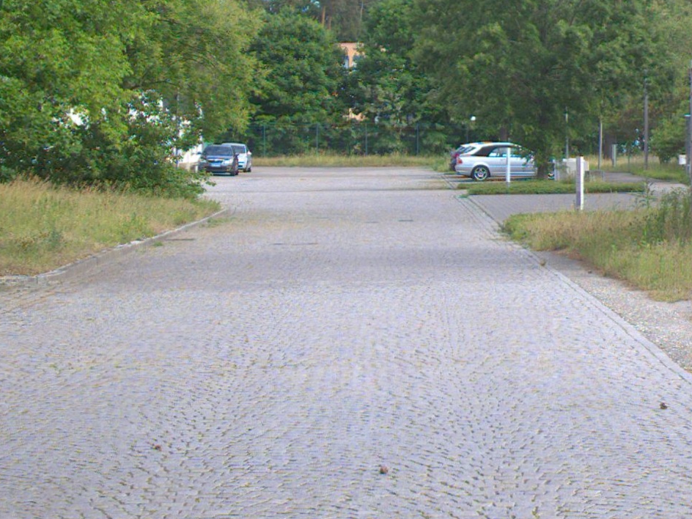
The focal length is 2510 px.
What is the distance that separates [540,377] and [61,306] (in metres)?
9.46

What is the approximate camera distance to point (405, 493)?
1084 cm

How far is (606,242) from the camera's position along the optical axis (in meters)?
32.6

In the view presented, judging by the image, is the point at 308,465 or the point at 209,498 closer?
the point at 209,498

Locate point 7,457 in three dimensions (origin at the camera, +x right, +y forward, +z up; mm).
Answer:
(-1634, 12223, -950)

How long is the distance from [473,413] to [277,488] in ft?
9.84

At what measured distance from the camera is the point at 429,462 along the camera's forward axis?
11.8 meters

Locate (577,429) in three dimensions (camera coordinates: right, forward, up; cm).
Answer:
(120, 1304, -88)

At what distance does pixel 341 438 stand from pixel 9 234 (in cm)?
2165

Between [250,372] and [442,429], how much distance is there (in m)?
3.68

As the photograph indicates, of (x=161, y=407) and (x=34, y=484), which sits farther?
(x=161, y=407)

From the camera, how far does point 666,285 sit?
2538 cm

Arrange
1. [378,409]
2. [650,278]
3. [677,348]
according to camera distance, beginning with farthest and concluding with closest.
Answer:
[650,278], [677,348], [378,409]

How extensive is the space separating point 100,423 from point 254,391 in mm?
1772

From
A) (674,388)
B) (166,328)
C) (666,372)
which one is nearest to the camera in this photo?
(674,388)

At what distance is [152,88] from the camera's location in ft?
180

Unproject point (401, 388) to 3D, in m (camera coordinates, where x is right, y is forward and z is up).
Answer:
(0.34, 15.33, -0.78)

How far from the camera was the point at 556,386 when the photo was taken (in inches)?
605

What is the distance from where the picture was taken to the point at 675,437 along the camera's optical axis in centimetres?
1267

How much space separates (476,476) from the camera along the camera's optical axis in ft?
37.3

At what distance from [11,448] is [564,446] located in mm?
2764

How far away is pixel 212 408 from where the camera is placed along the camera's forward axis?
1434cm
